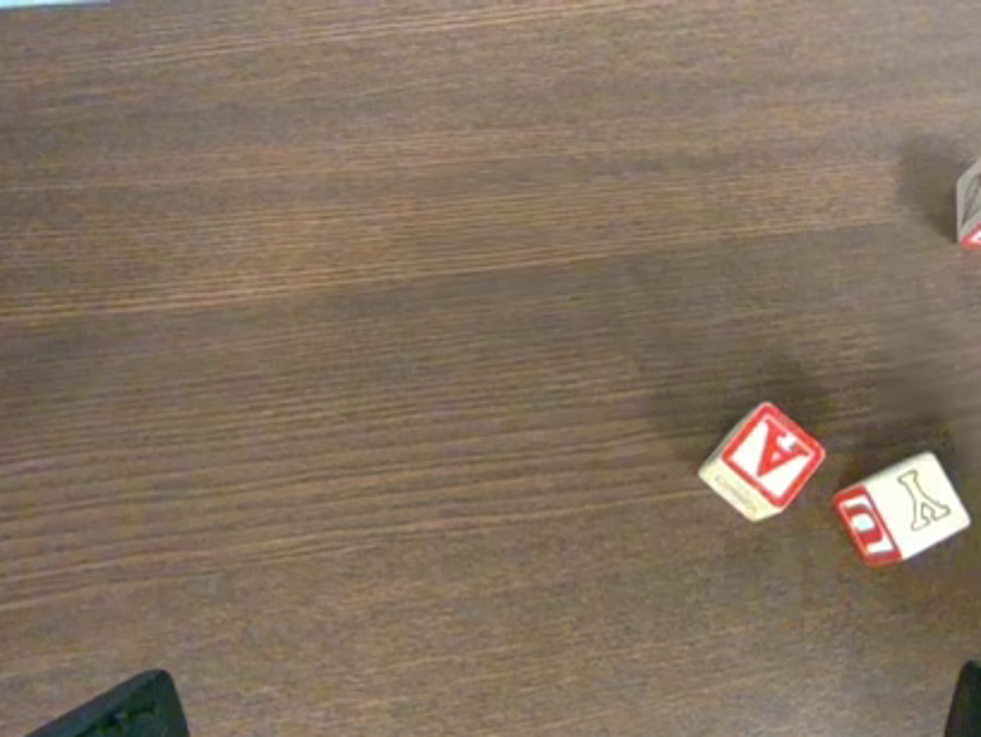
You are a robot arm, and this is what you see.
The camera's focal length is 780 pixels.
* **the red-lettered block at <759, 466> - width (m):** 0.039
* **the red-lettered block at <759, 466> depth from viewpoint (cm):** 27.9
